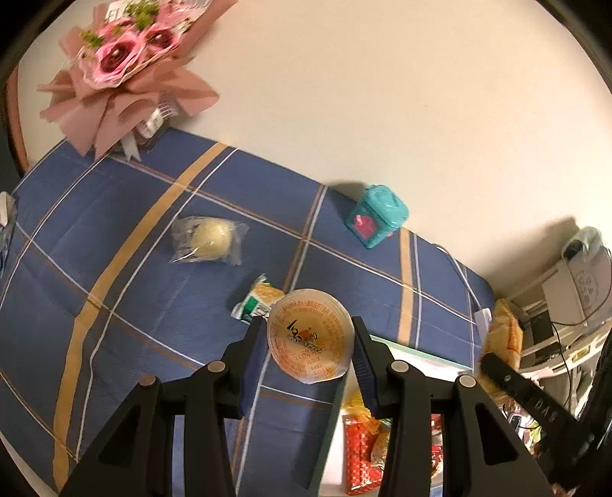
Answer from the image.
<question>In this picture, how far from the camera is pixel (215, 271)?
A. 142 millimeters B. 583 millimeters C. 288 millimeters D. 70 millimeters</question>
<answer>C</answer>
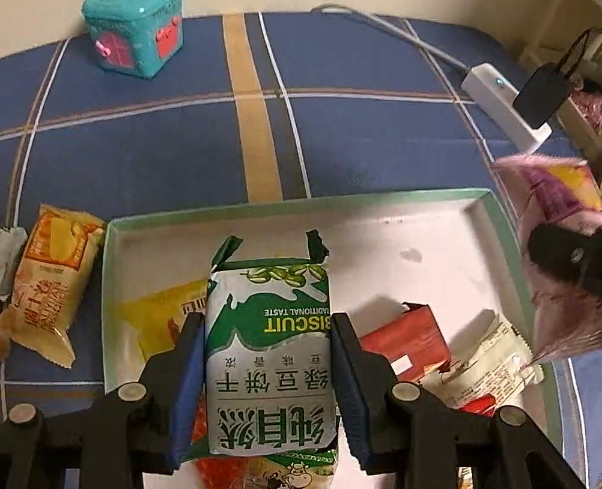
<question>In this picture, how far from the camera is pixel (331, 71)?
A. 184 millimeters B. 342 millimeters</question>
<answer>B</answer>
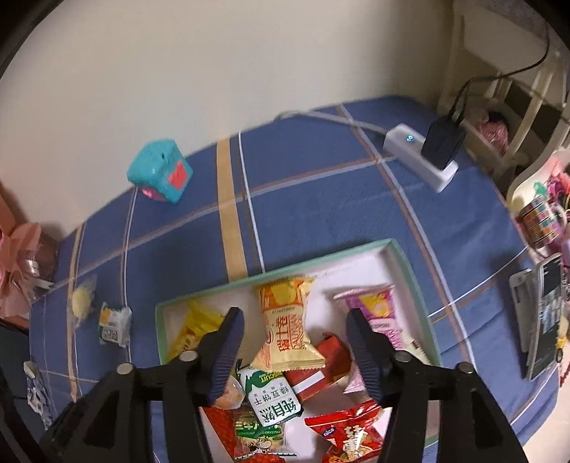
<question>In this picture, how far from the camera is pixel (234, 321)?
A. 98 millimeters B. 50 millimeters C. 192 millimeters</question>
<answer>A</answer>
